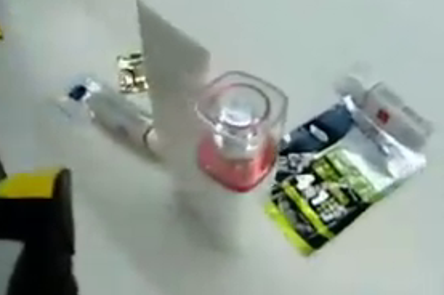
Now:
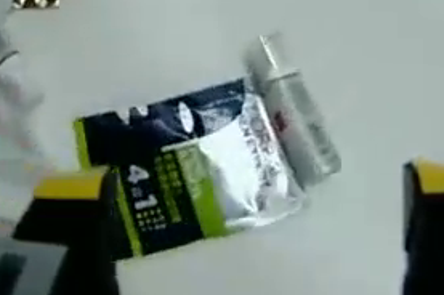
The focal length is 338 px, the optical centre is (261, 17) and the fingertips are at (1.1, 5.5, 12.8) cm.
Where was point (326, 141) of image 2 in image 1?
[417, 116]
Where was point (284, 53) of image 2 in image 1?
[366, 73]
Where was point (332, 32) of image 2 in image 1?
[382, 60]
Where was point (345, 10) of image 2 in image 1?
[383, 45]
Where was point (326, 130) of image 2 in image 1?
[413, 110]
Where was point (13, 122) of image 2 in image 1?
[170, 179]
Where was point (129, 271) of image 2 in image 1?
[327, 257]
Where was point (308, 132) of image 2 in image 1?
[404, 114]
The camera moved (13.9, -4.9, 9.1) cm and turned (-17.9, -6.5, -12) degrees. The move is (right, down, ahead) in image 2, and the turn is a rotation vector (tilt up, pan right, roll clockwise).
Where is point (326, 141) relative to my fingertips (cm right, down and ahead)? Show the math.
Same point in image 1: (417, 116)
Lens distortion: too large to triangulate
Depth ≈ 22.6 cm
Right of the camera ≈ 4.6 cm
Down from the camera ≈ 8.9 cm
From the fingertips = (right, down, depth) - fingertips = (4.6, 8.9, 22.6) - (1.1, 5.5, 12.8) = (3.5, 3.4, 9.8) cm
Between the fingers? no
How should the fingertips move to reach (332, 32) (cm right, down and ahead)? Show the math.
Same point in image 1: (382, 60)
Lens distortion: too large to triangulate
Depth ≈ 31.9 cm
Right of the camera = (x - centre x) × depth / focal length = (332 - 261) × 31.9 / 338 = 6.7 cm
Down from the camera = (y - centre y) × depth / focal length = (32 - 17) × 31.9 / 338 = 1.4 cm
From the fingertips = (right, down, depth) - fingertips = (6.7, 1.4, 31.9) - (1.1, 5.5, 12.8) = (5.6, -4.1, 19.1) cm
Between the fingers? no
